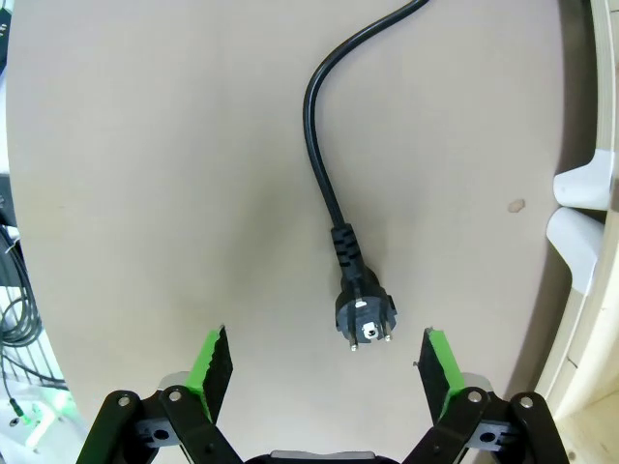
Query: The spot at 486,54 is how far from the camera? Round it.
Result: I'd estimate 19cm.
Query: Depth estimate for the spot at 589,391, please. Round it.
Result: Roughly 20cm.
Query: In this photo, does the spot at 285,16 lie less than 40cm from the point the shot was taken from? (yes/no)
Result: Yes
